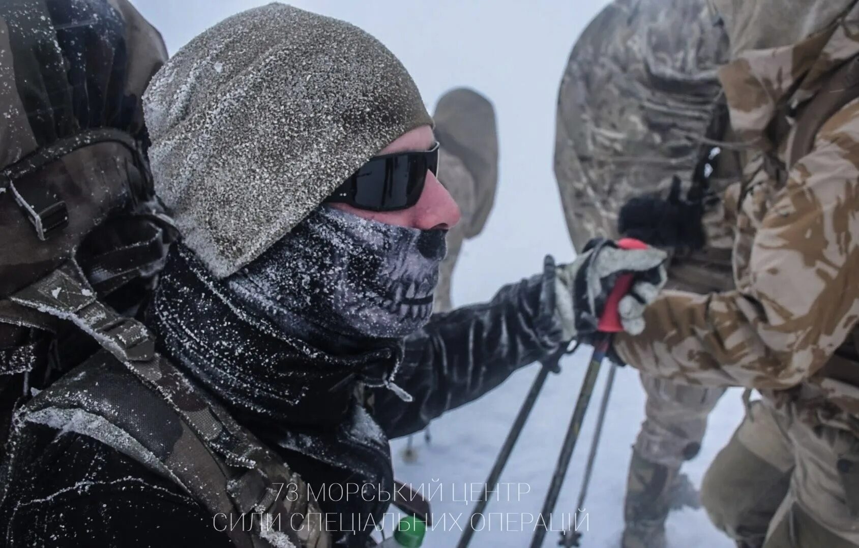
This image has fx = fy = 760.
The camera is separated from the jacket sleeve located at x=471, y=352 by 107.0 cm.
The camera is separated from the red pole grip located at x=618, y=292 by 109.6 cm.
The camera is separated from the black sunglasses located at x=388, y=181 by 78.5 cm.
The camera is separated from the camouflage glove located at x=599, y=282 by 108.2 cm.
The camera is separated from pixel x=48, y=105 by 74.8 cm.
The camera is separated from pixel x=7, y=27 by 72.0 cm.
